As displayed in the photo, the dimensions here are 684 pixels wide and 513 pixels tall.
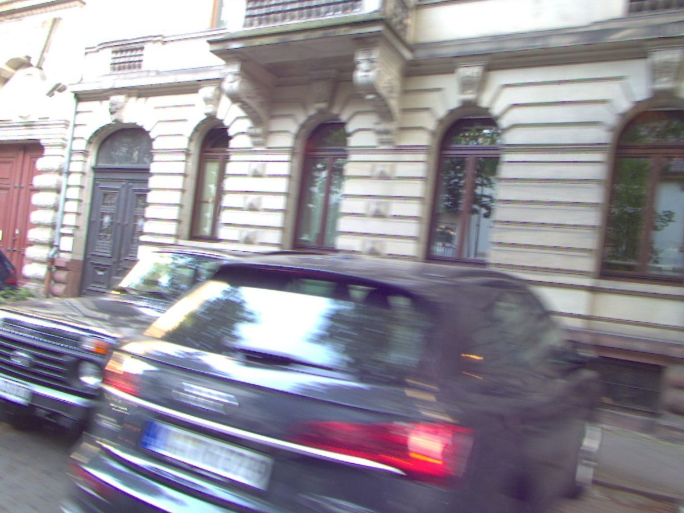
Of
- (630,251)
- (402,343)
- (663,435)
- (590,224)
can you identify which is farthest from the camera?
(630,251)

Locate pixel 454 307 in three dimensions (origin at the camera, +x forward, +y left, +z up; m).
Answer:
(2.17, -0.44, -0.19)

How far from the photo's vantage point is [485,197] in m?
12.9

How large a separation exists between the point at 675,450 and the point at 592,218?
290cm

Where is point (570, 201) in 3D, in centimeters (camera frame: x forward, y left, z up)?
(747, -305, 70)

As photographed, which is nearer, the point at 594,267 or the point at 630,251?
the point at 594,267

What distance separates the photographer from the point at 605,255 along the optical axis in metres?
7.49

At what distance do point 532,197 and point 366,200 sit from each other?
262cm

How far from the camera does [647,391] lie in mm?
6884

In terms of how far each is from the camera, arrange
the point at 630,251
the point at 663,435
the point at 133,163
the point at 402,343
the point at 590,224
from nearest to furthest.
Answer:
the point at 402,343
the point at 663,435
the point at 590,224
the point at 630,251
the point at 133,163

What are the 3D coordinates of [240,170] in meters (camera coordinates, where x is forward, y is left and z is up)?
(10.49, 1.82, 1.48)

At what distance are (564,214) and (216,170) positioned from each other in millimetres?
6866

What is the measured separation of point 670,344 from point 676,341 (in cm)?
11

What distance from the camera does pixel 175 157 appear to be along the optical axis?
11463 millimetres

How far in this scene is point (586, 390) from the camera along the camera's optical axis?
13.3ft

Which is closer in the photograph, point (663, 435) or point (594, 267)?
point (663, 435)

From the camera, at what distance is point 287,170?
32.7 ft

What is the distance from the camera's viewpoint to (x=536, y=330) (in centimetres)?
312

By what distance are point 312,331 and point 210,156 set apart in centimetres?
997

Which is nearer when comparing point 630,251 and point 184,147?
point 184,147

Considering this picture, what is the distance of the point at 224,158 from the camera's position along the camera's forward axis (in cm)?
1126

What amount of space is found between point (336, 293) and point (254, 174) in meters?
8.31

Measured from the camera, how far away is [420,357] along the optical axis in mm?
1930
